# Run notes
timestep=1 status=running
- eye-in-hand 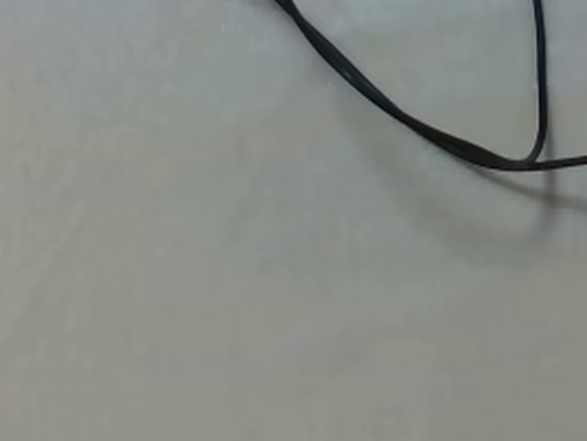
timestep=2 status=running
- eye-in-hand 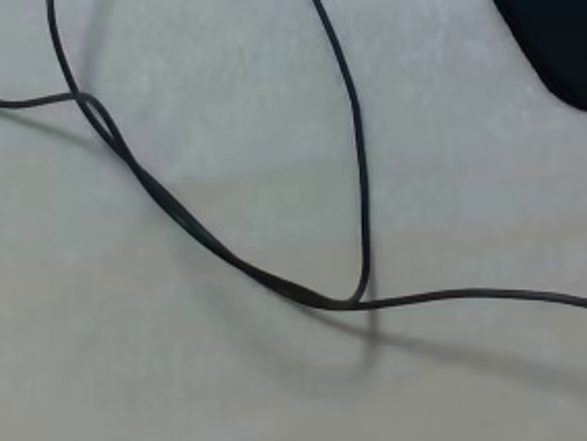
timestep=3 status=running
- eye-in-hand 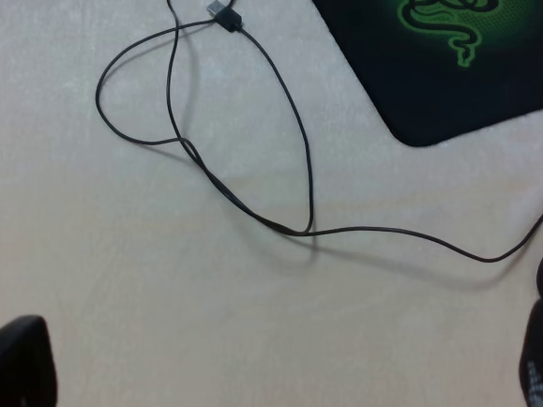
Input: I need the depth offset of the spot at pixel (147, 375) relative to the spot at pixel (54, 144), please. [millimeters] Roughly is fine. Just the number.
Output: -81
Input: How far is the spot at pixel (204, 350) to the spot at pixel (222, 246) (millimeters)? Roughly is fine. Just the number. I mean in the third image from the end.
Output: 29
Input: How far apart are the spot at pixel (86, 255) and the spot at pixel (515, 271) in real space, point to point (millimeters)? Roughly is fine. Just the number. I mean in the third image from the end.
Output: 116
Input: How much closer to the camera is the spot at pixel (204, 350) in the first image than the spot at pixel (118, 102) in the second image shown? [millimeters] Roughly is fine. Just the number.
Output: 55
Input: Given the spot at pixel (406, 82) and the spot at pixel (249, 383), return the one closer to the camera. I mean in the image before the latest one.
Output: spot at pixel (249, 383)
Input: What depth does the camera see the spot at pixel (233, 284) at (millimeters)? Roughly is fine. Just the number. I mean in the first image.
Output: 363
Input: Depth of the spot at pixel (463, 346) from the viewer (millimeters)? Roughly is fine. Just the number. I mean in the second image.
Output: 368
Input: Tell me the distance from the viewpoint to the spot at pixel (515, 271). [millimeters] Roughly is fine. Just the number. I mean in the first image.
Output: 357
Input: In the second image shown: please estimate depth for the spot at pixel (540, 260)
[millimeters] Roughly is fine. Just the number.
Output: 384
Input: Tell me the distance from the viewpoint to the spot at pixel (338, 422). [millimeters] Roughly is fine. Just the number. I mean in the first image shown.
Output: 344
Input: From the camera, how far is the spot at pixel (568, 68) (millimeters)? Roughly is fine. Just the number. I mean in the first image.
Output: 381
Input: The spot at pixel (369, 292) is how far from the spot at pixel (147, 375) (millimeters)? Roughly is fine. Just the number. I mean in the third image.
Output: 142
